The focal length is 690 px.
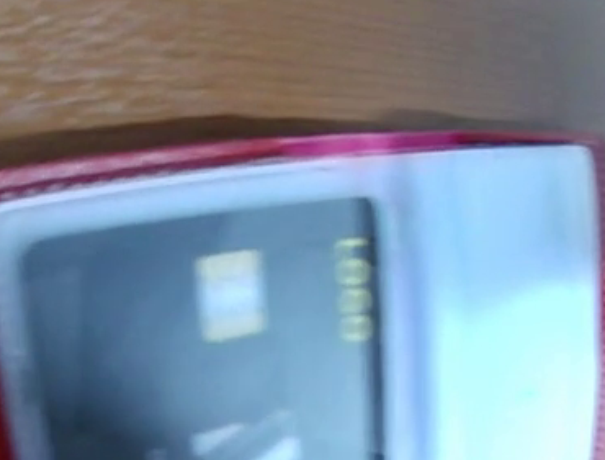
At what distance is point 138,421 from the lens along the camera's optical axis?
77 millimetres

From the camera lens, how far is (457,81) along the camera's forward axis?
0.127 meters

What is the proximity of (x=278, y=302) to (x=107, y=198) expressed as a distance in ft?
0.084

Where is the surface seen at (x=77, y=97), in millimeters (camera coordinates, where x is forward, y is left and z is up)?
(85, 28, 18)

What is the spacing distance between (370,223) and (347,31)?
0.035 m

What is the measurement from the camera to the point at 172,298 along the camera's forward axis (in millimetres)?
80

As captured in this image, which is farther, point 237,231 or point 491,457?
point 491,457

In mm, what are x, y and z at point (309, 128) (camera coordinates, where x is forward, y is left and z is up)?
(106, -1, 16)

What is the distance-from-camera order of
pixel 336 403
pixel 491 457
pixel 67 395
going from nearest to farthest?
pixel 67 395, pixel 336 403, pixel 491 457

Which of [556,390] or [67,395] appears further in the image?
[556,390]

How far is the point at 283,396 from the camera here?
88mm

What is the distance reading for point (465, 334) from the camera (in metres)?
0.108

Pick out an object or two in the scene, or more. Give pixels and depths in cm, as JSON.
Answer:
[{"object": "black card", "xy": [223, 450], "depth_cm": 8.3}]

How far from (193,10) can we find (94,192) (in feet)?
0.111

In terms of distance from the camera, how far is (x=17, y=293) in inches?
2.76

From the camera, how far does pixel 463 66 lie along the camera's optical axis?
5.04 inches

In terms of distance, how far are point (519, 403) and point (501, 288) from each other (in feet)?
0.072

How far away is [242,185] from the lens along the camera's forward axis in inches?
3.36
